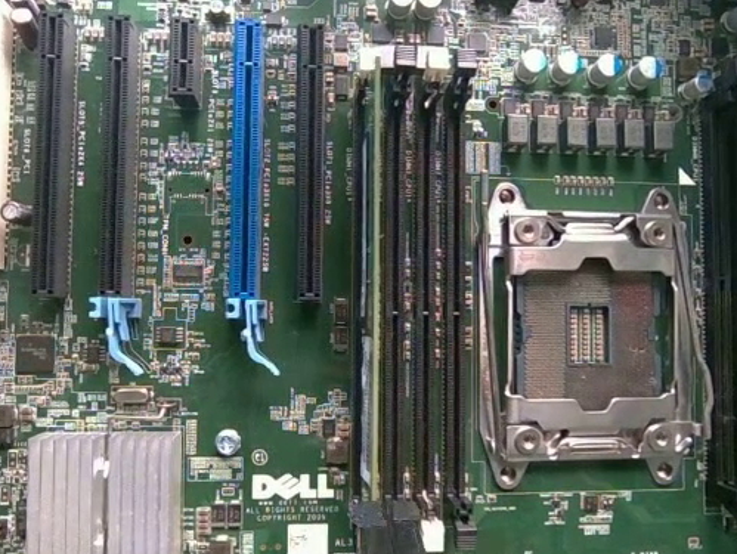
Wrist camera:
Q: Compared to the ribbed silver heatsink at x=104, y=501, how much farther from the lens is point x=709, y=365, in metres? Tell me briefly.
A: by 0.029 m
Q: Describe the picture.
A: A green Dell motherboard seen from above, with expansion slots on the left, memory slots in the middle, an empty processor socket on the right and a silver heatsink at the lower left.
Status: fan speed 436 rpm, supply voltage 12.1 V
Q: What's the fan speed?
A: The fan speed is 436 rpm.
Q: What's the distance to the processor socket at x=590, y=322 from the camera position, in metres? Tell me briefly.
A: It's about 0.203 m away.
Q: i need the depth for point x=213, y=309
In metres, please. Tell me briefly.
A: Looks like 0.193 m.
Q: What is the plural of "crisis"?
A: The plural of "crisis" is "crises".
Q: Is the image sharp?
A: It is slightly soft, but the main parts are still easy to make out.
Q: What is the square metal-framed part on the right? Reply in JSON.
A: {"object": "processor socket"}
